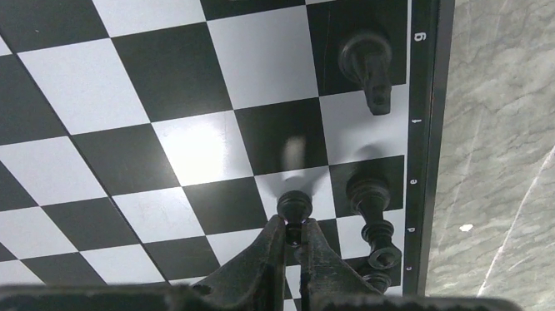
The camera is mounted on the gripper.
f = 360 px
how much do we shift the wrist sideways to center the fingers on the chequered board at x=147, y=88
5.1 cm left.
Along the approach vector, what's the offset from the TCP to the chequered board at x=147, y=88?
2.1 cm.
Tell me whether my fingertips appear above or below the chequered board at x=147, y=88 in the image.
Below.
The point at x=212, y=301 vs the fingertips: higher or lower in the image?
Lower.
